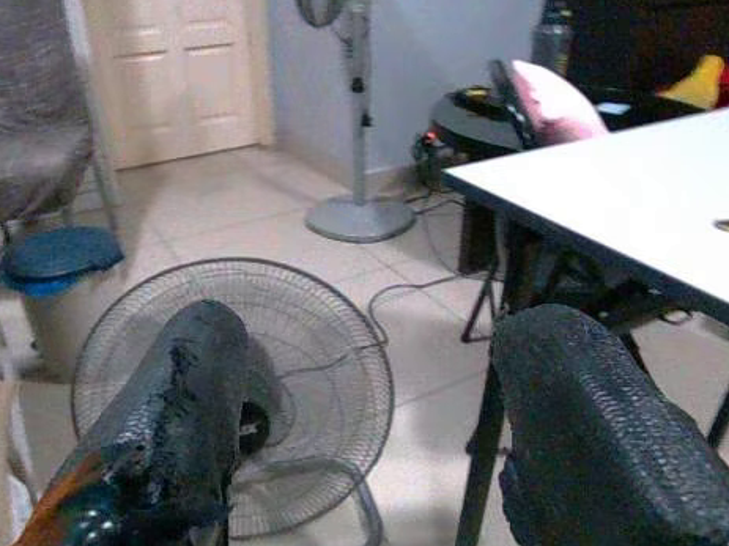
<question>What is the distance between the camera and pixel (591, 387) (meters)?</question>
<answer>0.073</answer>
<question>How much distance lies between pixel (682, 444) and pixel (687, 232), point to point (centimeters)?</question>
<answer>51.4</answer>
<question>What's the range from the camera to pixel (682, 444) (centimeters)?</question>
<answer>6.4</answer>
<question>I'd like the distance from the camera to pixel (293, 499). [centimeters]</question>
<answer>96.9</answer>
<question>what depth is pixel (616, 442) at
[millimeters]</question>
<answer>66</answer>
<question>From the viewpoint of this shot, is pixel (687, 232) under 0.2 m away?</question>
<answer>nope</answer>
